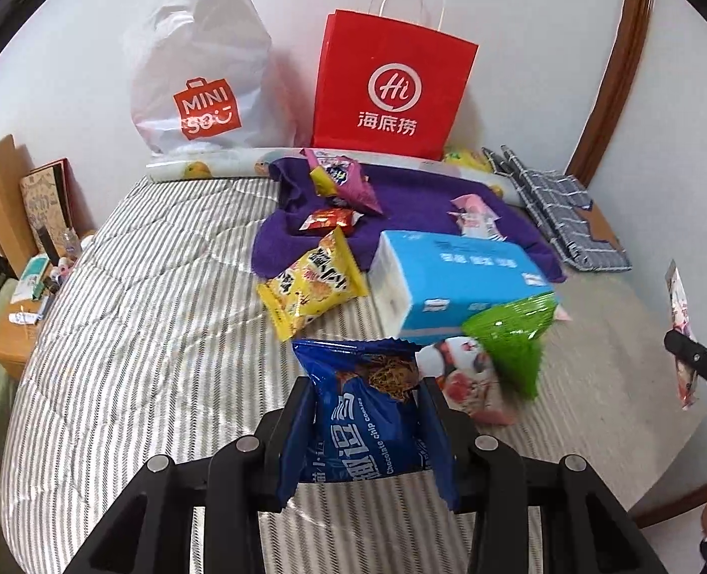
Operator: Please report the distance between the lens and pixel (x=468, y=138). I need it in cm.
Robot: Close to 60 centimetres.
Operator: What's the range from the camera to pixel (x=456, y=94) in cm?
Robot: About 42 centimetres from the camera.
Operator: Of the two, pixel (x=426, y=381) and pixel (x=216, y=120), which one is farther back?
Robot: My answer is pixel (x=216, y=120).
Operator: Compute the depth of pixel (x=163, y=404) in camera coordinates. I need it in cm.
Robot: Its depth is about 17 centimetres.
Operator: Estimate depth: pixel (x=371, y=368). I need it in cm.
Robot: Maybe 11 centimetres.
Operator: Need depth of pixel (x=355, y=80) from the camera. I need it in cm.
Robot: Its depth is about 40 centimetres.
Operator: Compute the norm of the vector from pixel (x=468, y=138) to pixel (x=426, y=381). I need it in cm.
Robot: About 65 centimetres, straight-line.
